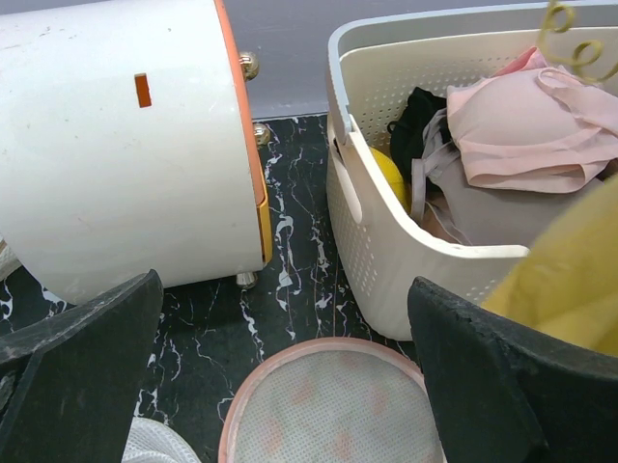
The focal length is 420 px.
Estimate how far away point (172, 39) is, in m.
0.27
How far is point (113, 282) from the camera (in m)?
0.32
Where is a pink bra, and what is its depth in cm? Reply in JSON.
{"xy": [541, 129], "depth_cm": 35.1}
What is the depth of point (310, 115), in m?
0.60
